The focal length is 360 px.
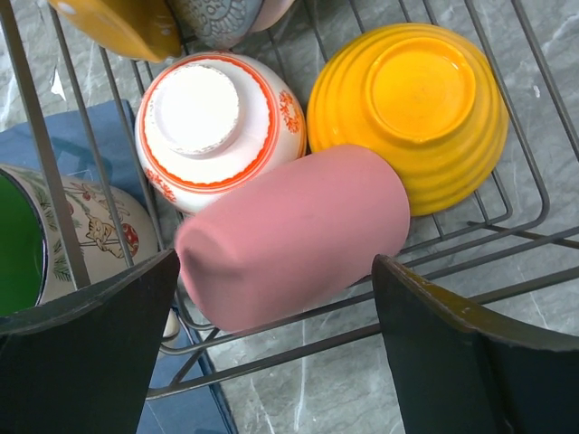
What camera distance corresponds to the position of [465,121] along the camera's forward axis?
0.605 feet

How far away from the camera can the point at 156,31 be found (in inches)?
9.31

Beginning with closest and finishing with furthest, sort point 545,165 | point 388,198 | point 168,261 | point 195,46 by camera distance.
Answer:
1. point 168,261
2. point 388,198
3. point 545,165
4. point 195,46

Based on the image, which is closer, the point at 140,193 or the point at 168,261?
the point at 168,261

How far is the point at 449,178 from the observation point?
0.20 m

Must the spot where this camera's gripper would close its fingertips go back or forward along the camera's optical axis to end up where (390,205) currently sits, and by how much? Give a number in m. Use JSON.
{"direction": "forward", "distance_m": 0.029}

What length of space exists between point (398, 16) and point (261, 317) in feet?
0.79

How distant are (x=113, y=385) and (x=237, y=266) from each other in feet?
0.18

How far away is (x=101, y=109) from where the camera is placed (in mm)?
276

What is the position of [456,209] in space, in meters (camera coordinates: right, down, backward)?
(0.119, -0.007, -0.250)

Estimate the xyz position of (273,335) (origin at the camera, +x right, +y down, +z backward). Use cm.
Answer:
(-1.1, 8.6, -26.0)

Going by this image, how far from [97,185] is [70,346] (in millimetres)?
183

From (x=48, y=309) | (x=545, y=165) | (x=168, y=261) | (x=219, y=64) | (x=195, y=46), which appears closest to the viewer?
(x=48, y=309)

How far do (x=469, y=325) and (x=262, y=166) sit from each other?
14.8cm

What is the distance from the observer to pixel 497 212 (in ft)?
0.81

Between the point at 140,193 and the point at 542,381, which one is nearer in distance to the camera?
the point at 542,381

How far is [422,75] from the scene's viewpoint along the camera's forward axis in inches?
7.35

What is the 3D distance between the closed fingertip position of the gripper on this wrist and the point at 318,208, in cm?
3.1

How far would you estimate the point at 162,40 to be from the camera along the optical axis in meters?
0.23

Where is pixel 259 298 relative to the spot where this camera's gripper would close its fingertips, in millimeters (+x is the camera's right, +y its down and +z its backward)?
(-6, 14, 10)

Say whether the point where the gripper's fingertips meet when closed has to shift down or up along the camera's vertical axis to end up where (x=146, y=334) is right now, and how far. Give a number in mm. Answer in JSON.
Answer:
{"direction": "down", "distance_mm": 21}

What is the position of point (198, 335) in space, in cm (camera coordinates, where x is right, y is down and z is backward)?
(-6.7, 8.8, -26.5)

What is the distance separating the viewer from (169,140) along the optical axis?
18.6 centimetres

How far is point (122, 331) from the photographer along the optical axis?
4.00 inches

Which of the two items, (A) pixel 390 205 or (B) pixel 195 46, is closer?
(A) pixel 390 205

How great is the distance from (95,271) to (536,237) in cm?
24.7

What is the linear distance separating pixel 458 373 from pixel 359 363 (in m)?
0.19
